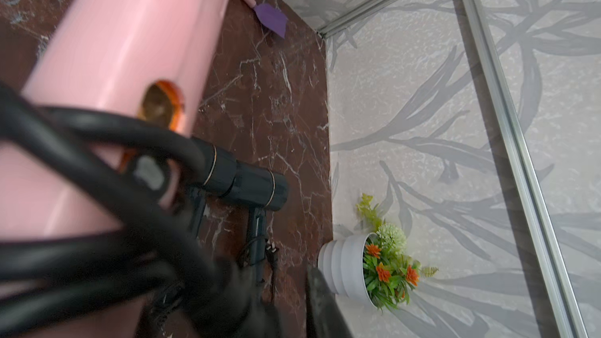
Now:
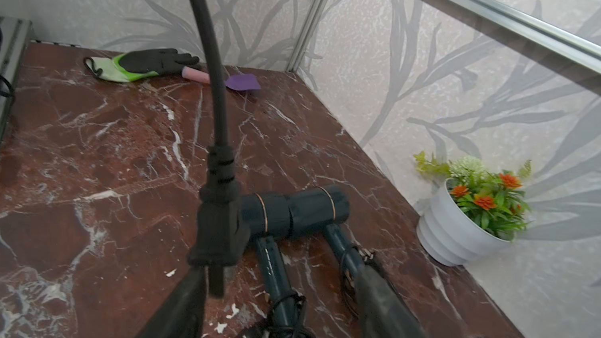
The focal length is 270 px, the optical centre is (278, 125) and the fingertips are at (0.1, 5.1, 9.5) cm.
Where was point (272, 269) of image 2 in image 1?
[191, 215]
